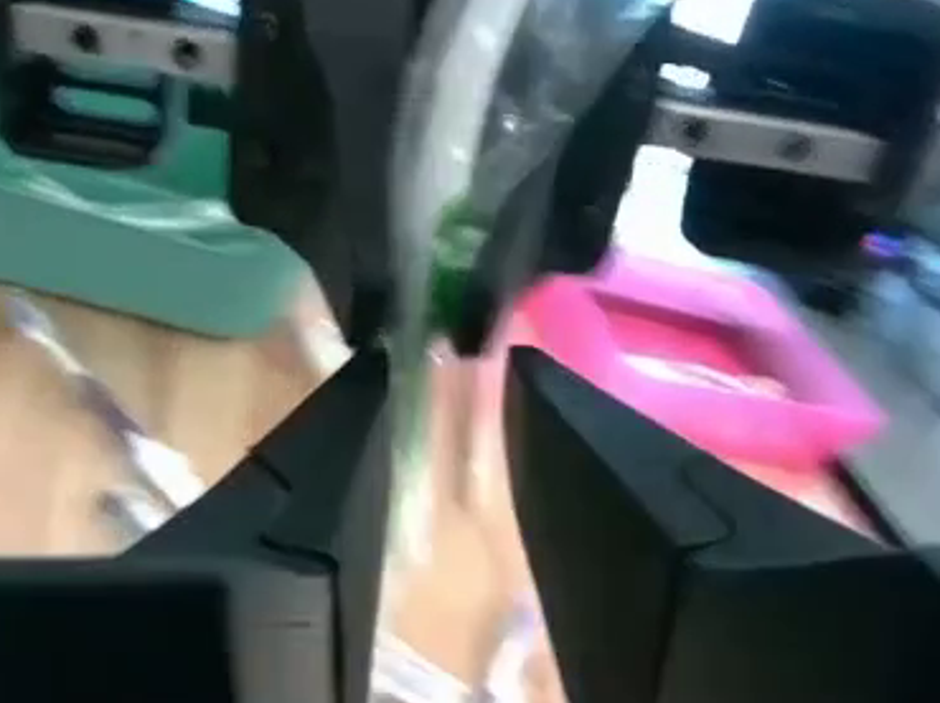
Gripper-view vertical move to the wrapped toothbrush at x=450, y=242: up
